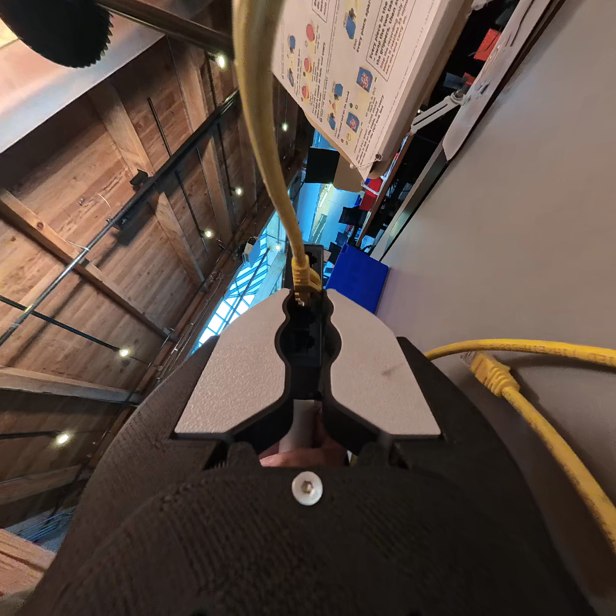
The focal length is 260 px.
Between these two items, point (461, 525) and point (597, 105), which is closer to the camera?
point (461, 525)

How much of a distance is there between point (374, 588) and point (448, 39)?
43.5 cm

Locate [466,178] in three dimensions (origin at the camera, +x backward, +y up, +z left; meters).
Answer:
(-0.309, 0.155, -0.189)

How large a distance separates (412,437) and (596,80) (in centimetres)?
24.7

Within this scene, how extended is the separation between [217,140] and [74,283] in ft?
10.336

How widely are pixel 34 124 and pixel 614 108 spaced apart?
7.082 ft

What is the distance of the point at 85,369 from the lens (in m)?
3.646

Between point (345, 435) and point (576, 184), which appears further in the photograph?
point (576, 184)

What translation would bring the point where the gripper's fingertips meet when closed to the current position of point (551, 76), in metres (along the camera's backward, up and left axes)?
(-0.068, 0.182, -0.200)

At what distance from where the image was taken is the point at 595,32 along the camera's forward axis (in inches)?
7.05

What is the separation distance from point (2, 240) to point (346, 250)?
315.2cm

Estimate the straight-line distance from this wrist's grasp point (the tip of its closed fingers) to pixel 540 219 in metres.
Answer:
0.149

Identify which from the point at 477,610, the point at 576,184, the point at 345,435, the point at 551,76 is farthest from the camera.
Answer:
the point at 551,76

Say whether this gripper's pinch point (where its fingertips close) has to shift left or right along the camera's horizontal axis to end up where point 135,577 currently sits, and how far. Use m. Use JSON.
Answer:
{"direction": "left", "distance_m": 0.027}

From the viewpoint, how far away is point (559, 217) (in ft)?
0.470

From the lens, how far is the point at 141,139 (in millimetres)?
3045

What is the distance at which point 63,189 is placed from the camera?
245.7cm

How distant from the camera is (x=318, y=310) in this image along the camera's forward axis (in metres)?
0.133

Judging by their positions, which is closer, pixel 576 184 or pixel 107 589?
pixel 107 589

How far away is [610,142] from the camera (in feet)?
0.429

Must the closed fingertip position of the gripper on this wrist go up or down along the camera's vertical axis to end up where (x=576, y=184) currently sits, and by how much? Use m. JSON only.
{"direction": "up", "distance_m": 0.059}

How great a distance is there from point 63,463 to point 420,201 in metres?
5.753

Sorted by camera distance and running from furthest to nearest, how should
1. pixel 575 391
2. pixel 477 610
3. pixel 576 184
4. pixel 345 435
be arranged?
pixel 576 184
pixel 575 391
pixel 345 435
pixel 477 610

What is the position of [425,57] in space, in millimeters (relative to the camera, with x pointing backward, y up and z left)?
(-288, 280, -132)

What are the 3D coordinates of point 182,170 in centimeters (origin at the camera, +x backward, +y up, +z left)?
(-389.9, 207.9, 190.0)

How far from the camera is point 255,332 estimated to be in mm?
96

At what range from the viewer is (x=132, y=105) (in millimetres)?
2782
